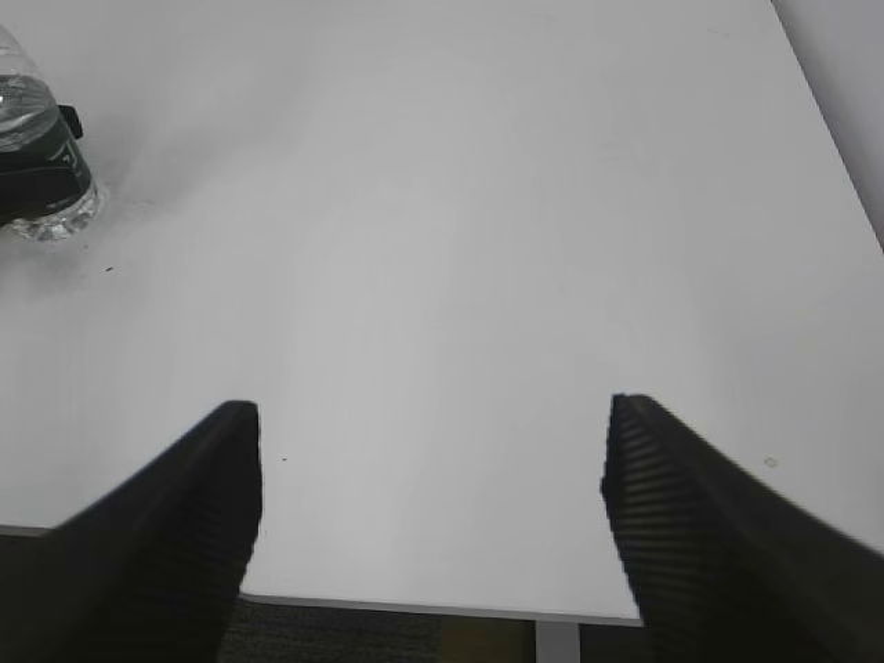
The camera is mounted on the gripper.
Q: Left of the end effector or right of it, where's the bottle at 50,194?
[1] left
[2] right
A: 1
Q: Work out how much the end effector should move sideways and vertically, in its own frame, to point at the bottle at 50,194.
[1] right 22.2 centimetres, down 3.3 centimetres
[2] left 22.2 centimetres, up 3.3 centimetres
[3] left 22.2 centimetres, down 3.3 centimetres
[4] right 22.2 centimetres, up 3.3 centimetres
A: 3
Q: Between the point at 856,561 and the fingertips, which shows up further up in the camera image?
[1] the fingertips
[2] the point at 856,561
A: 1
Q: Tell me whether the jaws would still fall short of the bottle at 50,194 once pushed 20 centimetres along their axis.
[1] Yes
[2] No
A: 1
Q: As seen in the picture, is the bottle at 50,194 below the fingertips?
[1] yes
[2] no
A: 2
